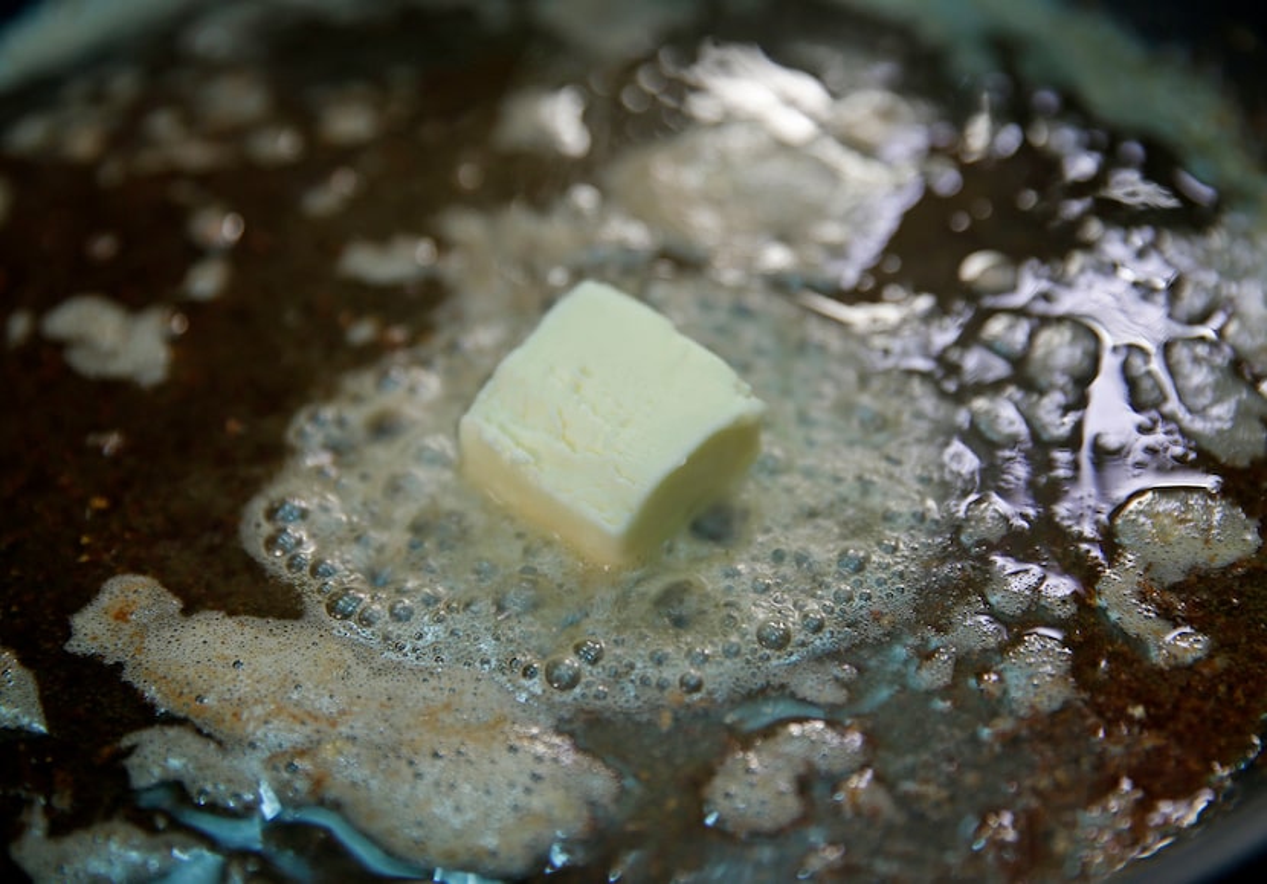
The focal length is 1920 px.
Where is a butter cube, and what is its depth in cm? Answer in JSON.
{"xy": [608, 426], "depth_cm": 19.7}
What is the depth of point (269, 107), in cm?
25.1
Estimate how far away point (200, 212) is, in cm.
23.8
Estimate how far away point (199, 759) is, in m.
0.190
